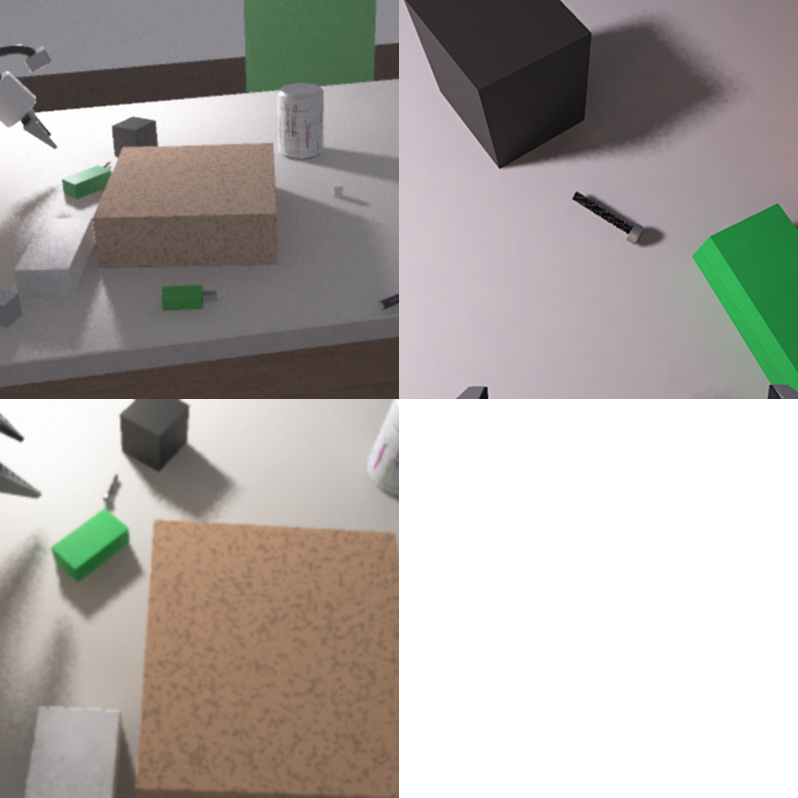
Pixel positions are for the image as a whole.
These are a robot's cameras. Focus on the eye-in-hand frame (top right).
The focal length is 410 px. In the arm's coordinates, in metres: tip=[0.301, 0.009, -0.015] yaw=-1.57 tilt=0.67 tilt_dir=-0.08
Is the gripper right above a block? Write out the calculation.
Block: pixel (786, 305)
Going straight down, the gripper lands at: (605, 396)
Error right in the image ~ 0.069 m
Error up in the image ~ 0.033 m
Image right, in the arm's axes = (cos(yaw), sin(yaw)) = (cos(-1.57), sin(-1.57)) = (0.001, -1.000)
Image up, in the arm's axes = (-sin(yaw), cos(yaw)) = (1.000, 0.001)
Move = error right * image right + error up * image up = 0.069 * (0.001, -1.000) + 0.033 * (1.000, 0.001) = (0.033, -0.069) m
Goal = tip + move = (0.301, 0.009) + (0.033, -0.069) = (0.334, -0.060) m
Length of the move = sqrt(0.033**2 + (-0.069)**2) = 0.076 m
Lined up (within 0.02 m)? 0.076 >= 0.02, so no
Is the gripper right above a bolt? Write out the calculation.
Bolt: pixel (610, 218)
Going straight down, the gripper lands at: (605, 396)
Error right in the image ~ 0.003 m
Error up in the image ~ 0.076 m
Image right, in the arm's axes = (cos(yaw), sin(yaw)) = (cos(-1.57), sin(-1.57)) = (0.001, -1.000)
Image up, in the arm's axes = (-sin(yaw), cos(yaw)) = (1.000, 0.001)
Move = error right * image right + error up * image up = 0.003 * (0.001, -1.000) + 0.076 * (1.000, 0.001) = (0.076, -0.003) m
Goal = tip + move = (0.301, 0.009) + (0.076, -0.003) = (0.377, 0.006) m
Length of the move = sqrt(0.076**2 + (-0.003)**2) = 0.076 m
Lined up (within 0.02 m)? 0.076 >= 0.02, so no
